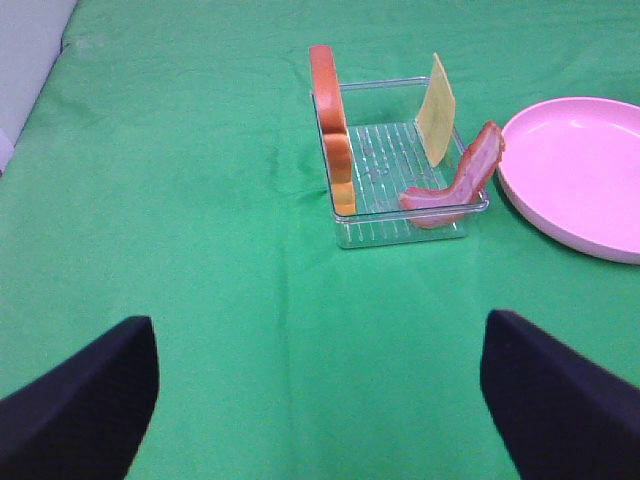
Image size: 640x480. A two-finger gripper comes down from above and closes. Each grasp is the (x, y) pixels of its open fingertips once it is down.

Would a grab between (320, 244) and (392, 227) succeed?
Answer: No

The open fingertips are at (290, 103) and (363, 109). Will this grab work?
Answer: Yes

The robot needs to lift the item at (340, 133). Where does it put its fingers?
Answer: [[302, 133], [359, 126]]

